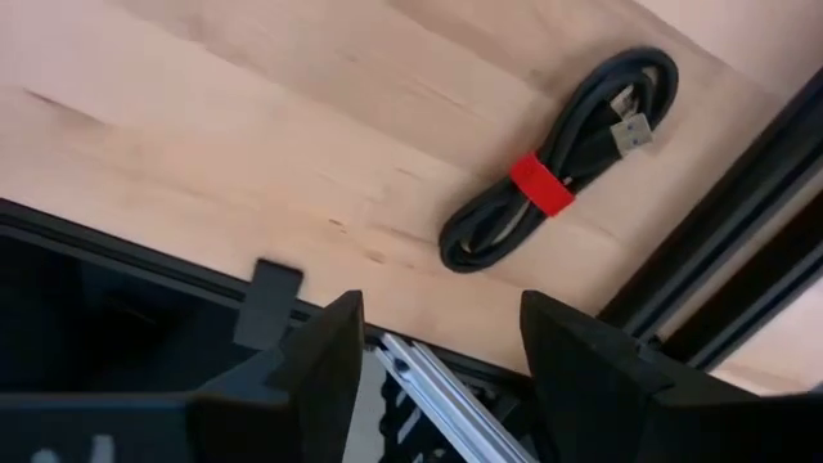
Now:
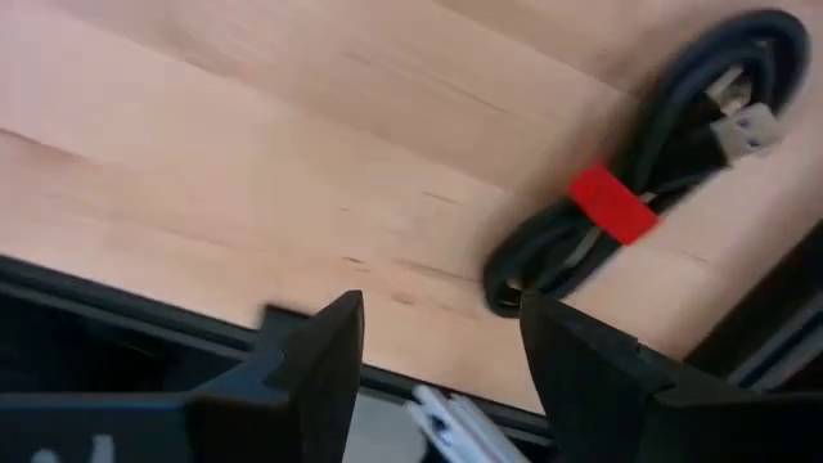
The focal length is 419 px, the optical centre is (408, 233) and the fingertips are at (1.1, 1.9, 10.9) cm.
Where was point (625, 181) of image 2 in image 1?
[548, 167]
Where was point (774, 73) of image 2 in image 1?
[653, 93]
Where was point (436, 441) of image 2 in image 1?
[396, 377]
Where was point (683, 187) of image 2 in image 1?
[591, 173]
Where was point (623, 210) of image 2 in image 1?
[548, 189]
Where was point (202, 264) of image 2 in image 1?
[204, 220]
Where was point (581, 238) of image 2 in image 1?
[517, 210]
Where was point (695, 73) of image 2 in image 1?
[599, 89]
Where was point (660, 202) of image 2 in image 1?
[575, 184]
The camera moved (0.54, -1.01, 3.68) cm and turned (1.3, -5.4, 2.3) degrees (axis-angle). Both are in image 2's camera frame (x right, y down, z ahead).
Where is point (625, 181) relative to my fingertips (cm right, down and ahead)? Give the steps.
In image 1: (548, 167)
Lens distortion: small
Without the rotation = (548, 167) rotated by (-1.3, 5.4, -2.3) degrees = (590, 168)
Shift in x = 590 - 625 = -35 px
Pixels from centre = 590 - 408 = 182 px
Depth = (focal length × move right - pixels from centre × move ahead) / shift = (419 × 0.54 - 182 × 3.68) / (-35) = (226.26 - 669.76) / (-35) = -443.5 / (-35) = 12.7 cm
Right of the camera = (x - centre x) × depth / focal length = (625 - 408) × 12.7 / 419 = 6.6 cm
Down from the camera = (y - centre y) × depth / focal length = (181 - 233) × 12.7 / 419 = -1.6 cm
From the fingertips = (right, down, depth) - fingertips = (6.6, -1.6, 12.7) - (1.1, 1.9, 10.9) = (5.5, -3.5, 1.8) cm
Between the fingers? no
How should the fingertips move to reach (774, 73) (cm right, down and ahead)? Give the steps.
In image 1: (653, 93)
Lens distortion: small
Without the rotation = (653, 93) rotated by (-1.3, 5.4, -2.3) degrees = (701, 84)
Shift in x = 701 - 774 = -73 px
Pixels from centre = 701 - 408 = 293 px
Depth = (focal length × move right - pixels from centre × move ahead) / shift = (419 × 0.54 - 293 × 3.68) / (-73) = (226.26 - 1078.24) / (-73) = -851.98 / (-73) = 11.7 cm
Right of the camera ≈ 10.4 cm
Down from the camera ≈ -4.5 cm
From the fingertips = (right, down, depth) - fingertips = (10.4, -4.5, 11.7) - (1.1, 1.9, 10.9) = (9.3, -6.4, 0.8) cm
Between the fingers? no
